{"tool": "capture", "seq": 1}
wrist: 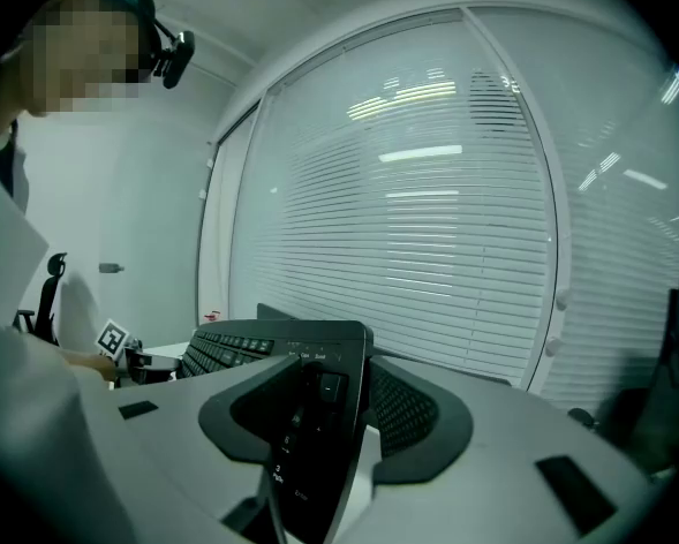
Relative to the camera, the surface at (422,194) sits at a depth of 13.5 inches.
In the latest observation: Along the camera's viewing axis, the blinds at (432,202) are 13.0 inches out.
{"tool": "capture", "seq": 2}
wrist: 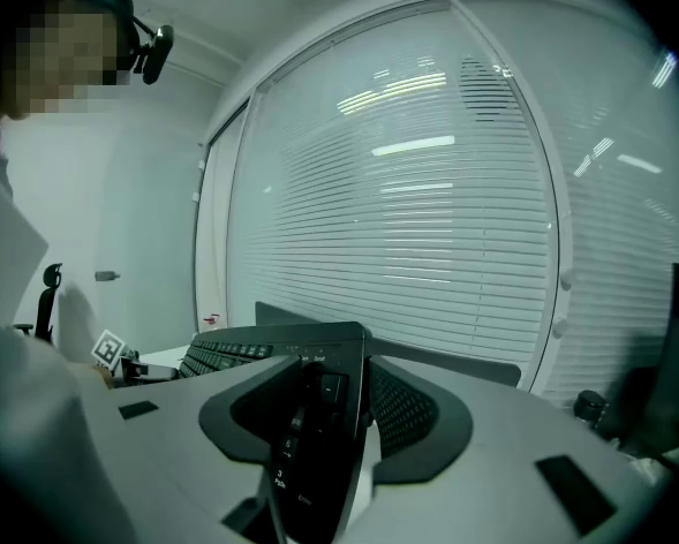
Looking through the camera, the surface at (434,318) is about 12.6 inches away.
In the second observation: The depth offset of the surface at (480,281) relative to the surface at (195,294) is -40.0 inches.
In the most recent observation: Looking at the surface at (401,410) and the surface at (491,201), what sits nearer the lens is the surface at (401,410).
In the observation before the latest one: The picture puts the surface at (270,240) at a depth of 25.3 inches.
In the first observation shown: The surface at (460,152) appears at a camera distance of 11.3 inches.
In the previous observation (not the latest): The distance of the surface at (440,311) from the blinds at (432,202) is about 9.1 inches.
